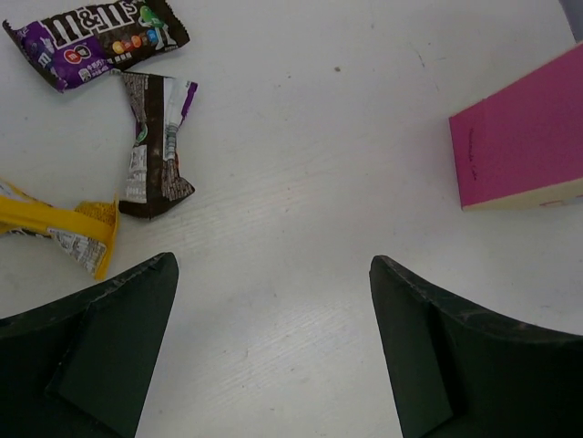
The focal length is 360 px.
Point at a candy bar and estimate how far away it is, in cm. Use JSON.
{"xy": [74, 46], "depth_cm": 27.3}
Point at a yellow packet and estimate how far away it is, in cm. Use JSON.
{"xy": [86, 232], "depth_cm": 24.6}
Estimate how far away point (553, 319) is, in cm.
42.7
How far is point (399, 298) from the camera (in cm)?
11.1
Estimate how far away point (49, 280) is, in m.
0.273
